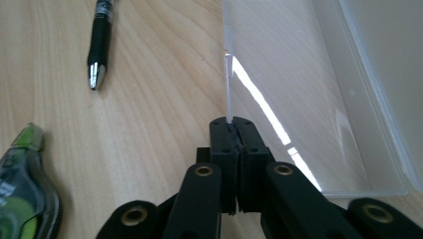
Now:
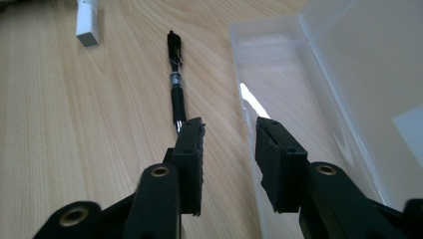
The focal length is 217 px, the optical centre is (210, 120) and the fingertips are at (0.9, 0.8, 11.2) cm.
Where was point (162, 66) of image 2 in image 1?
out of view
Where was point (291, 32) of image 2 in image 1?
out of view
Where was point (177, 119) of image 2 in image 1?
[93, 58]
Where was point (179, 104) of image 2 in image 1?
[100, 40]
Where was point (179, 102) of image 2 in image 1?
[100, 37]
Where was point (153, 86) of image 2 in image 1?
[76, 18]
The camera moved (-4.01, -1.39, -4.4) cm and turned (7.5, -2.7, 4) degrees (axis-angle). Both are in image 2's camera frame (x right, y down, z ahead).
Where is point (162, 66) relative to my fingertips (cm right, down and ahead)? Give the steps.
In image 1: out of view, so can't triangulate
Estimated depth ≈ 23.4 cm
Right of the camera = (x - centre x) · depth / focal length = (162 - 210) · 23.4 / 217 = -5.2 cm
Down from the camera = (y - centre y) · depth / focal length = (66 - 120) · 23.4 / 217 = -5.8 cm
From the fingertips = (right, down, depth) - fingertips = (-5.2, -5.8, 23.4) - (0.9, 0.8, 11.2) = (-6.1, -6.6, 12.2) cm
Is that point where the fingertips would close? no
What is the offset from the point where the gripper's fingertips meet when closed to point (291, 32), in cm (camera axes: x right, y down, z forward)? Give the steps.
In image 1: out of view, so can't triangulate
Estimated depth ≈ 24.2 cm
Right of the camera = (x - centre x) · depth / focal length = (291 - 210) · 24.2 / 217 = 9.0 cm
Down from the camera = (y - centre y) · depth / focal length = (32 - 120) · 24.2 / 217 = -9.8 cm
From the fingertips = (right, down, depth) - fingertips = (9.0, -9.8, 24.2) - (0.9, 0.8, 11.2) = (8.1, -10.6, 13.0) cm
Is that point where the fingertips would close? no
